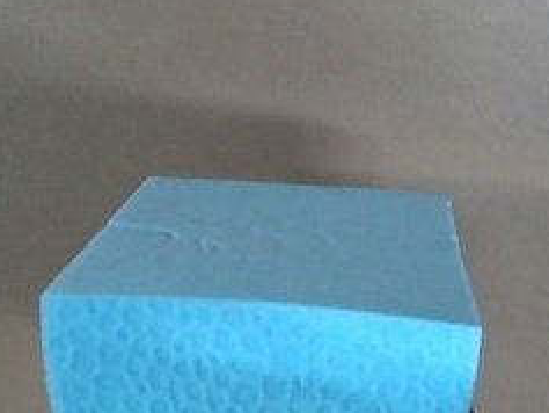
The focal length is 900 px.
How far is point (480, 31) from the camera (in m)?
0.221
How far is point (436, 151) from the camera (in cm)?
22.7
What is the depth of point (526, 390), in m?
0.236
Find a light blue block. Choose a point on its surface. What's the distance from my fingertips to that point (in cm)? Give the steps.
Where the fingertips would meet: pixel (270, 411), depth ~ 16.4 cm
Light blue block: pixel (260, 346), depth ~ 12.2 cm
Ahead = object depth - fingertip depth = 12.2 - 16.4 = -4.2 cm
Right of the fingertips ~ 0.1 cm
Down from the fingertips ~ -2.4 cm
Straight-line distance = sqrt(ahead**2 + right**2 + down**2) = sqrt((-4.2)**2 + 0.1**2 + (-2.4)**2) = 4.8 cm
